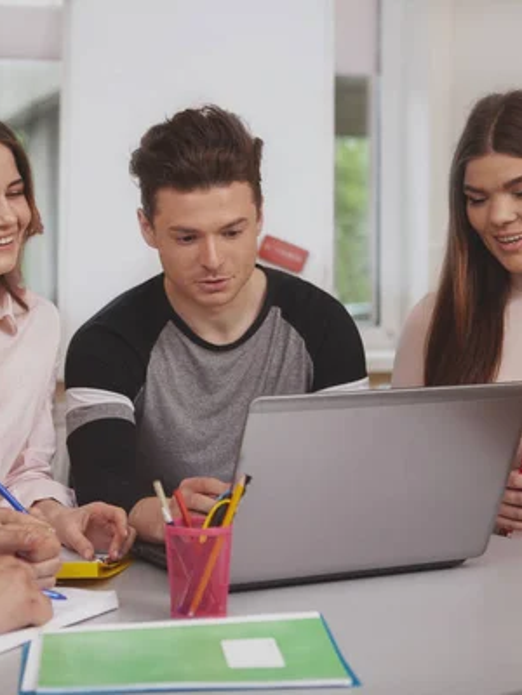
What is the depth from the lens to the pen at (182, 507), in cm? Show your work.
Edges: (179, 488), (184, 526)
True size parallel to the image plane ≈ 4.1 cm
Size in pixels = √((184 − 179)² + (526 − 488)²) = 38 px
Focal length ≈ 1190 px
Depth = focal length × true size / size in pixels = 1190 × 4.1 / 38 = 128.4 cm
